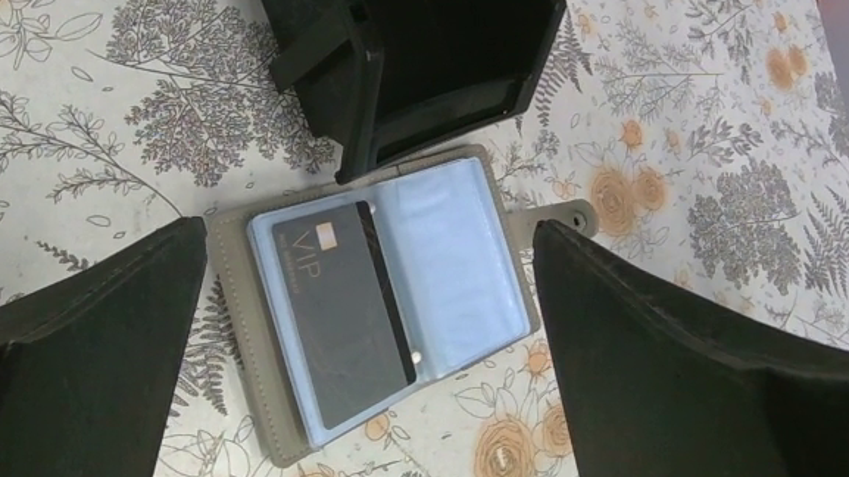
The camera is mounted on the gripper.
* **the dark VIP card ahead of fingertips along the approach axis:** 1.4 inches.
* **the dark VIP card side relative to gripper (left/right):** Left.
* **side shift to align with the grey card holder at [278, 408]:** Left 1.5 inches.
